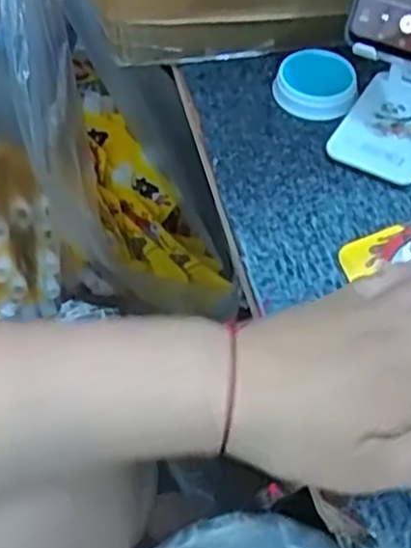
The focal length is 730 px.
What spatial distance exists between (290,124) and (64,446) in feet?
0.889

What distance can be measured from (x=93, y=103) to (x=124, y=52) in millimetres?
323

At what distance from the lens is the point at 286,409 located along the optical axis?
0.323 m

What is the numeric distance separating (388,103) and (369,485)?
28.5cm

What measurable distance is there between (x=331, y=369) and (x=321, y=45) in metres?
0.296

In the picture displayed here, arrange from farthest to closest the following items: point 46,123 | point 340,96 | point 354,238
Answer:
1. point 46,123
2. point 340,96
3. point 354,238

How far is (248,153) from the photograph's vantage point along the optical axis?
1.595 ft

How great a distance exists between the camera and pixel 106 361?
1.090 feet

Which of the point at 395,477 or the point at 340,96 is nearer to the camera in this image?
the point at 395,477

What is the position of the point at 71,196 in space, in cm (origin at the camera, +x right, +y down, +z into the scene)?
(-14.1, -8.3, 77.6)

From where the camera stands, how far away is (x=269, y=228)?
17.70 inches

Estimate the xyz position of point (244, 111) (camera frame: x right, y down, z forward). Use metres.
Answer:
(0.028, -0.116, 0.510)

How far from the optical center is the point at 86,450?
0.343m

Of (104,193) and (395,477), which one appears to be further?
(104,193)

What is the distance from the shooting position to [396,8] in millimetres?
420

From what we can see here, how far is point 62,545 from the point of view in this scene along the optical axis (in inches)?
17.88

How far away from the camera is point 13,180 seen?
0.837 meters

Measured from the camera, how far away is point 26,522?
435 mm

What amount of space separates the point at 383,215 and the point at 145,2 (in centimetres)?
22.2

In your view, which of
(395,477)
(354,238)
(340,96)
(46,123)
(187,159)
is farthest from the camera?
(187,159)

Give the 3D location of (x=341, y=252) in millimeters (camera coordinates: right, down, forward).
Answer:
(82, -13, 439)

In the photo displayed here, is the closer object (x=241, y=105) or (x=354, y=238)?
(x=354, y=238)

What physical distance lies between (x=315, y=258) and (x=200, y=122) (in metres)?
0.139
